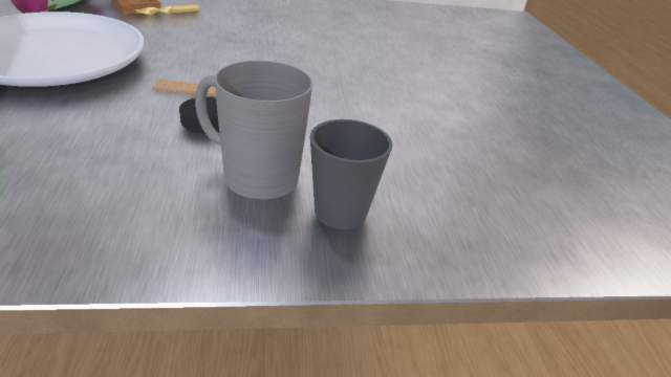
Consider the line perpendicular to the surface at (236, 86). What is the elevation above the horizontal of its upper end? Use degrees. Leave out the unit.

3

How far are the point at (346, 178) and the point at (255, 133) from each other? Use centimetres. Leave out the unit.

8.6

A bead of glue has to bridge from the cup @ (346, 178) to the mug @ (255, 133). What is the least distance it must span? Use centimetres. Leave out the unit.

1.4

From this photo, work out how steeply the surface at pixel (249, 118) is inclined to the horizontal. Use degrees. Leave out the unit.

87

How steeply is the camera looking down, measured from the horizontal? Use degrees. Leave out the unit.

36

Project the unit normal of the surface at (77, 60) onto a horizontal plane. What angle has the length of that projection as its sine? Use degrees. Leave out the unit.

0

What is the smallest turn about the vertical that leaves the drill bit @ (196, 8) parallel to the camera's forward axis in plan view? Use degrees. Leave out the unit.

53

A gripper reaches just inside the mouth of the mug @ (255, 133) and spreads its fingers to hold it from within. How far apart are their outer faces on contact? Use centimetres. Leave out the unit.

8.0

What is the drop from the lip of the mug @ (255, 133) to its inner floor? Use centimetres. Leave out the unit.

10.0

